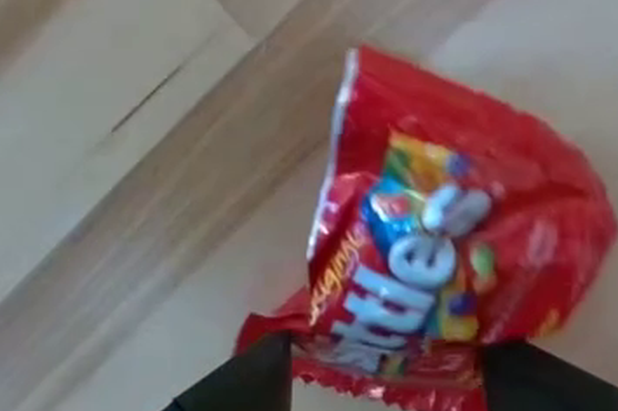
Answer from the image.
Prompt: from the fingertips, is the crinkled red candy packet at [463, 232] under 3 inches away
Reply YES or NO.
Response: YES

